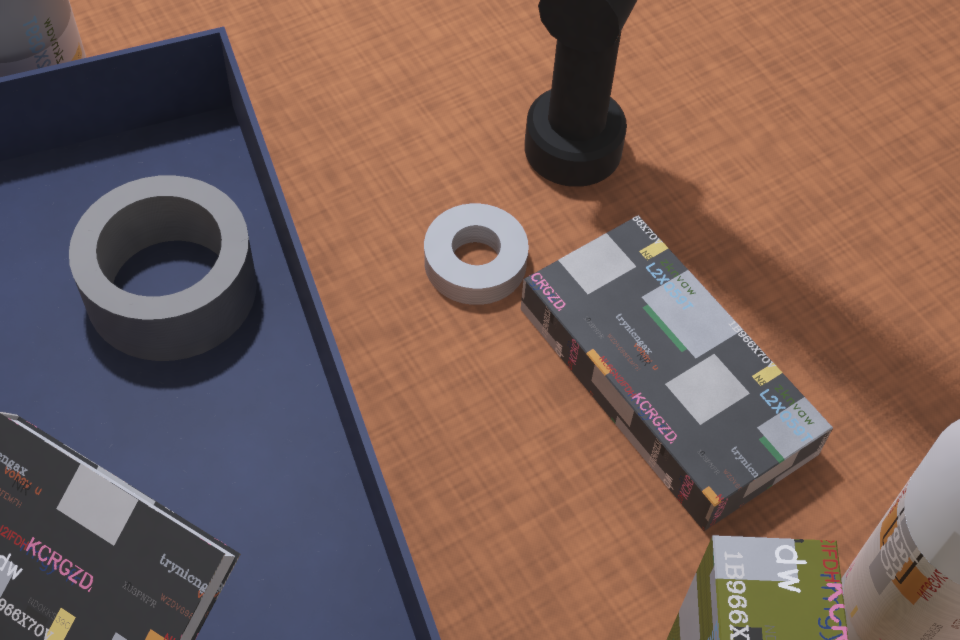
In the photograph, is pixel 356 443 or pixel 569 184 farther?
pixel 569 184

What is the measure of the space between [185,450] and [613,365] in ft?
0.855

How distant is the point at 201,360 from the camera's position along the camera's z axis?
0.840 m

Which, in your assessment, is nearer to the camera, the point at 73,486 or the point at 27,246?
the point at 73,486

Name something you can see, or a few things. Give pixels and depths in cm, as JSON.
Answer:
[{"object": "box", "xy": [673, 371], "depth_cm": 80.9}]

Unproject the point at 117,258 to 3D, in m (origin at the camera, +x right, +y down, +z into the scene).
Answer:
(-0.232, -0.039, 0.867)

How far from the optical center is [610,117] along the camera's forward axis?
916 millimetres

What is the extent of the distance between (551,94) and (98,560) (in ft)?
1.438

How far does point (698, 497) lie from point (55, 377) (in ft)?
1.298

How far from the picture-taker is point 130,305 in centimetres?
80.4

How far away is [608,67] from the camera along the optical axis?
0.851m

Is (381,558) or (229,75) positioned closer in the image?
(381,558)

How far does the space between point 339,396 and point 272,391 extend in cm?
6.3

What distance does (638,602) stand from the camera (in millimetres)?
768

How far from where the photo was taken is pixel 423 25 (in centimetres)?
100.5

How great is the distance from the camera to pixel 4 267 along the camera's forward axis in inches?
34.36

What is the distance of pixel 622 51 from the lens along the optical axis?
0.997 meters

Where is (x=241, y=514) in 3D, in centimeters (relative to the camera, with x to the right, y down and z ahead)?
(-13.9, 11.3, 78.6)
